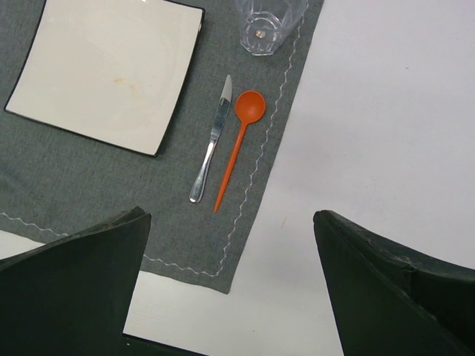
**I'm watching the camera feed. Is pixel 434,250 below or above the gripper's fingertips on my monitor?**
Below

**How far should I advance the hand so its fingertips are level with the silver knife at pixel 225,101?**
26 cm

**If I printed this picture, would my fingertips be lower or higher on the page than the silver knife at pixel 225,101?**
Lower

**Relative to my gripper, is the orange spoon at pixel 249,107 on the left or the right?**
Right

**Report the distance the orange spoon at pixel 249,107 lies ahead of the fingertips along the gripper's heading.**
25 cm

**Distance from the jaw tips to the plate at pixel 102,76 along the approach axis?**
28 cm

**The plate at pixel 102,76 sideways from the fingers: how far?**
Left by 18 cm

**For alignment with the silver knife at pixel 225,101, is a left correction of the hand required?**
Yep

